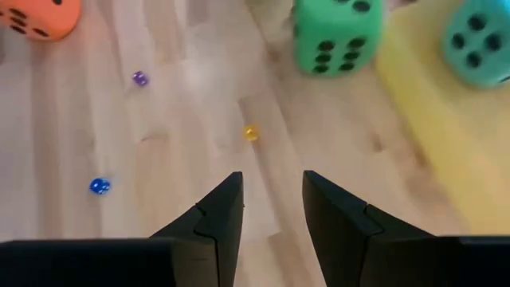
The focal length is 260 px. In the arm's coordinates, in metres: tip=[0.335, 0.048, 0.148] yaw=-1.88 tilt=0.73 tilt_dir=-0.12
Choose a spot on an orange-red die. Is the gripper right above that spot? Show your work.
Orange-red die: pixel (36, 16)
Where the gripper would land: (290, 217)
Offset right in the picture ≈ -0.302 m
Offset up in the picture ≈ 0.238 m
Picture right, in the arm's axes = (cos(yaw), sin(yaw)) = (cos(-1.88), sin(-1.88)) = (-0.304, -0.953)
Picture up, in the arm's axes = (-sin(yaw), cos(yaw)) = (0.953, -0.304)
Move = offset right × picture right + offset up × picture up = -0.302 × (-0.304, -0.953) + 0.238 × (0.953, -0.304) = (0.319, 0.215) m
Goal = tip + move = (0.335, 0.048) + (0.319, 0.215) = (0.654, 0.263) m
Distance to move = √(0.319² + 0.215²) = 0.385 m
Lined up (within 0.02 m)? 0.385 ≥ 0.02, so no
